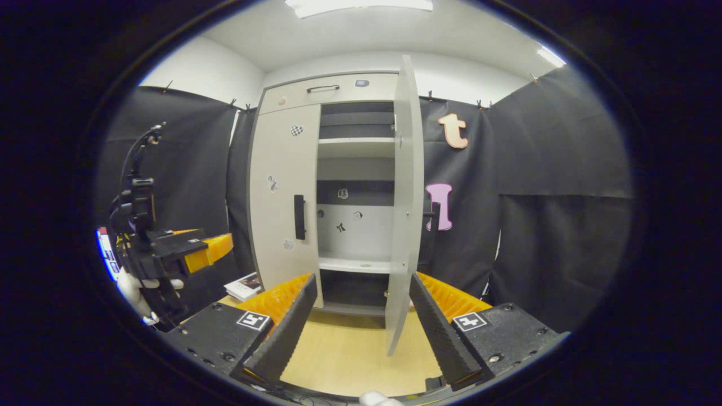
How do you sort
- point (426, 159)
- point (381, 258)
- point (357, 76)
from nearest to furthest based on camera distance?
point (357, 76) < point (381, 258) < point (426, 159)

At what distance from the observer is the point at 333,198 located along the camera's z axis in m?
0.233

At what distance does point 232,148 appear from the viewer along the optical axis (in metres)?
0.260

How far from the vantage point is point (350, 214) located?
0.233 metres

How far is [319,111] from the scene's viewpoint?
0.132 m

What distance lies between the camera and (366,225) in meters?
0.233

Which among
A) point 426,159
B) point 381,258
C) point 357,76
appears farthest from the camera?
point 426,159

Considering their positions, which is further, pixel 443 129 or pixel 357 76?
pixel 443 129

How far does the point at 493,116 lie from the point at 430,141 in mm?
171

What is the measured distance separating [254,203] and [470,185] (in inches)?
12.15

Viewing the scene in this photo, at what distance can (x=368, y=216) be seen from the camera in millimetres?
232

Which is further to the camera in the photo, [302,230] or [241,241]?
[241,241]

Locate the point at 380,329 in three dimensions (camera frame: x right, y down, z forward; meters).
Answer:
(0.021, 0.162, 0.167)

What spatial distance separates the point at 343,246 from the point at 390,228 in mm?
68

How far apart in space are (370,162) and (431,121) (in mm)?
154

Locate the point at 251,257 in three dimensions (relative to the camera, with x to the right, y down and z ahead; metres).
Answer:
(-0.205, 0.106, 0.277)

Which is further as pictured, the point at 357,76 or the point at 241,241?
the point at 241,241

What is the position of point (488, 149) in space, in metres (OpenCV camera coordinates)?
(0.232, -0.121, 0.257)

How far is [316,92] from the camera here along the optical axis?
13.1 centimetres

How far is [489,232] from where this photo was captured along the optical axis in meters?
0.264

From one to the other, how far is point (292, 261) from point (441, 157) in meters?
0.270

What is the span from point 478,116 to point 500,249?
0.292 meters

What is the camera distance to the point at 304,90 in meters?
0.131
